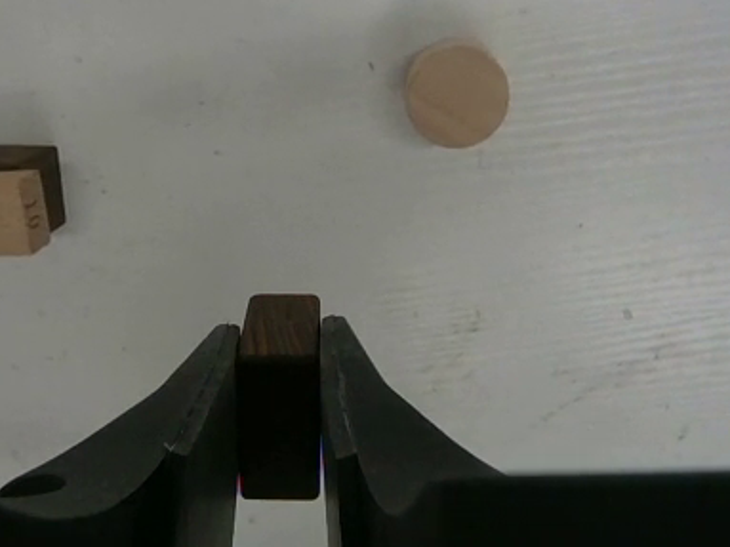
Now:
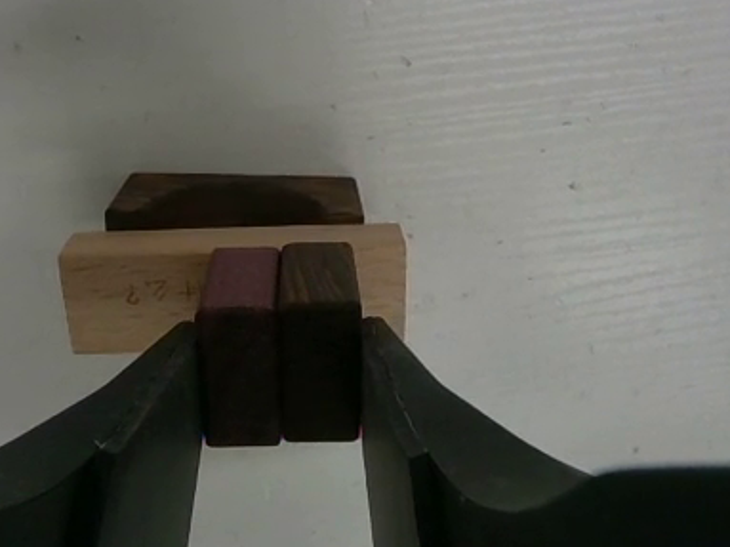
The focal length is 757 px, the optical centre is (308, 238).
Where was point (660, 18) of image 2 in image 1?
[254, 19]
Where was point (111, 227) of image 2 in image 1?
out of view
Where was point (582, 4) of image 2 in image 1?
[194, 11]
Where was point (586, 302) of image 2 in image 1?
[246, 247]
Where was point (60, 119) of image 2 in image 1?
out of view
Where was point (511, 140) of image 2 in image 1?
[163, 116]
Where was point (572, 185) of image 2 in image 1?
[216, 151]
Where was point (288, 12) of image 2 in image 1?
out of view
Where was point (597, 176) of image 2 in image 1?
[234, 143]
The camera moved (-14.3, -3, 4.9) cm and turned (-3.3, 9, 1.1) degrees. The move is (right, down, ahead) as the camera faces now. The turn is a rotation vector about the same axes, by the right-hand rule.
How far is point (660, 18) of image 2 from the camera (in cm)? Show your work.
In image 1: (254, 19)
Lens distortion: small
Without the rotation = (254, 19) rotated by (3.3, -9, -1.1) degrees = (125, -33)
Disparity in x = 125 − 660 = -535 px
Pixels from centre = 125 − 308 = -183 px
Depth = (focal length × move right − pixels from centre × move ahead) / disparity = (757 × (-14.3) − (-183) × 4.9) / (-535) = (-10825.1 − (-896.7)) / (-535) = -9928.4 / (-535) = 18.6 cm
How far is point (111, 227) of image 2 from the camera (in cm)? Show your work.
In image 1: out of view, so can't triangulate
Depth ≈ 17.4 cm
